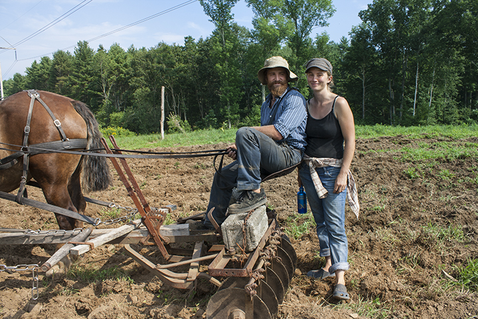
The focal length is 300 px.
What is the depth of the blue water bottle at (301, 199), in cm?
330.5
